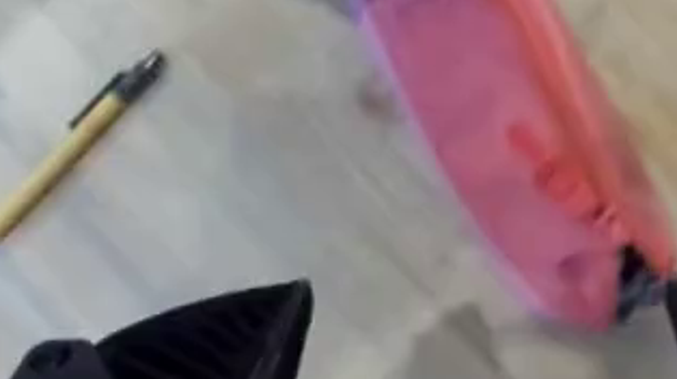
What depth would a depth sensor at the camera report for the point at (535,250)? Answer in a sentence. As far as I can tell, the point at (535,250) is 344 millimeters from the camera.
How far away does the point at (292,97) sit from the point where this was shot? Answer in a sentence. The picture puts the point at (292,97) at a depth of 442 millimeters.
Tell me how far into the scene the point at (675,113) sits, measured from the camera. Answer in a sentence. Along the camera's viewing axis, the point at (675,113) is 391 millimeters out.
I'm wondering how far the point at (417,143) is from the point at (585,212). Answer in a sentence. Measured point to point, the point at (585,212) and the point at (417,143) are 127 millimeters apart.
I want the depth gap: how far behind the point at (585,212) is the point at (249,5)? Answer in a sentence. The front-to-back separation from the point at (585,212) back to the point at (249,5) is 139 millimeters.
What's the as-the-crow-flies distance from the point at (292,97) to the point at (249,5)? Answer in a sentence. The distance of the point at (292,97) from the point at (249,5) is about 57 millimeters.
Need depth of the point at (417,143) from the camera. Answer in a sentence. The distance from the camera to the point at (417,143) comes out to 422 millimeters.
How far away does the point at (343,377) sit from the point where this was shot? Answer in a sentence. The range from the camera to the point at (343,377) is 418 millimeters.
